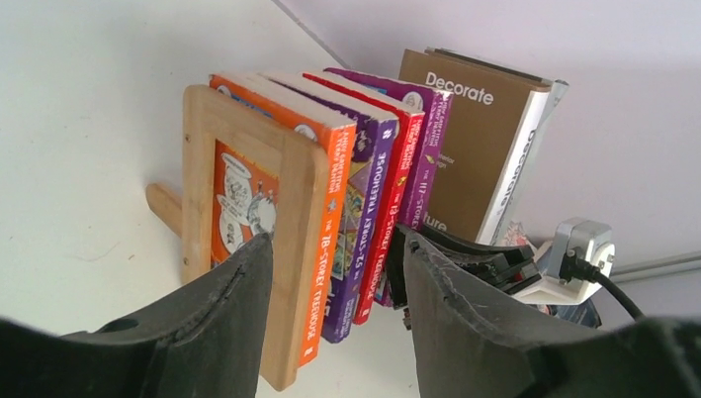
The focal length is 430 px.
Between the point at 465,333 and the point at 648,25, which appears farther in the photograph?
the point at 648,25

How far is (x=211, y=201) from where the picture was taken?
34.4 cm

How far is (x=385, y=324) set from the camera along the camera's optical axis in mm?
563

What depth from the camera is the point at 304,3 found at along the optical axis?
65.2 centimetres

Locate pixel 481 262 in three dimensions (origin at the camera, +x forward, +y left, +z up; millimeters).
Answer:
(293, -90, -44)

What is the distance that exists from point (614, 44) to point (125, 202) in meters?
0.64

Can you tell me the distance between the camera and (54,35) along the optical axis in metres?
0.40

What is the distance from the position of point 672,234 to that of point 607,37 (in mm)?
461

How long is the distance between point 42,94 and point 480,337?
0.45 m

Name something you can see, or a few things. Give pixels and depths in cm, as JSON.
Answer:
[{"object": "shelf", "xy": [200, 192], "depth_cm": 33.5}]

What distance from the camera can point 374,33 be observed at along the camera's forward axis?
66.1cm

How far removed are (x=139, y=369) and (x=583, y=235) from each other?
0.914 ft

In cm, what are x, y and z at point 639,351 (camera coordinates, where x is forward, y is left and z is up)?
(3.6, -2.4, -1.3)

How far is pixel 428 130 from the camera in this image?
338 mm

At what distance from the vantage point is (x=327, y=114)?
0.26 meters

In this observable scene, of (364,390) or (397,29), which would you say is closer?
(364,390)

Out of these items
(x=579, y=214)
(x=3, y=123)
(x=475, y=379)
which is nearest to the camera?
(x=475, y=379)

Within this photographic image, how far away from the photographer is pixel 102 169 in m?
0.39
